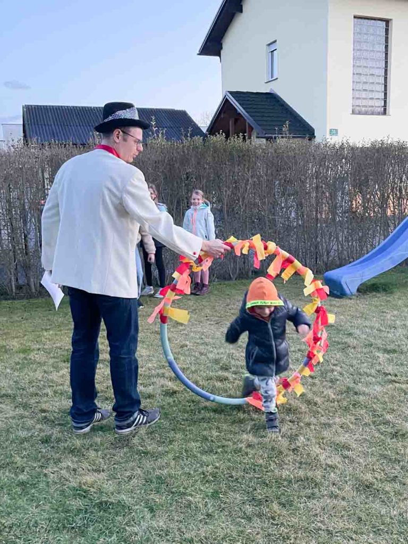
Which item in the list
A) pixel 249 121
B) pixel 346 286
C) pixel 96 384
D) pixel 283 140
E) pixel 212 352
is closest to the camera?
pixel 96 384

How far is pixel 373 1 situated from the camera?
602 inches

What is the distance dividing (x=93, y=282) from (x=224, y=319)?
373cm

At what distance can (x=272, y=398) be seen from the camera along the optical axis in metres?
3.54

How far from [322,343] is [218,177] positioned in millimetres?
5728

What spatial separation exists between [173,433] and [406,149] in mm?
8458

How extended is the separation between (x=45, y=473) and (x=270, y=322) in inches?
68.0

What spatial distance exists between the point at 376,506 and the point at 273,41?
17646 millimetres

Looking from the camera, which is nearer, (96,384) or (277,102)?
(96,384)

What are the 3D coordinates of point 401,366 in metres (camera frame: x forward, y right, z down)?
(4.60, 1.81, 0.86)

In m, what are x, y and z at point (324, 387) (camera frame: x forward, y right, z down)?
(4.20, 1.00, 0.96)

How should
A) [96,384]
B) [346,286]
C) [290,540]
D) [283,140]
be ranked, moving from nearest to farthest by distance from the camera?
[290,540], [96,384], [346,286], [283,140]

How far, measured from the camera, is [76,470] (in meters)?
3.05

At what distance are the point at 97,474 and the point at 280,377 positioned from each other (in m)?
1.94

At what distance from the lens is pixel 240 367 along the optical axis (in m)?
4.73

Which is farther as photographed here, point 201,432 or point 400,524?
point 201,432

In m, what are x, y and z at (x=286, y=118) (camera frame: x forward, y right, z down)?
(15.93, 2.61, -4.85)

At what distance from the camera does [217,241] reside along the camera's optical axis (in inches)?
133

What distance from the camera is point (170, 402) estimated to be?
13.1ft

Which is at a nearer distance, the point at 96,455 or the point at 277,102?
the point at 96,455

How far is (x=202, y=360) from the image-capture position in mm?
4957

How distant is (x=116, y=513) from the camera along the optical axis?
2.63m

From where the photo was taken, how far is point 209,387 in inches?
167
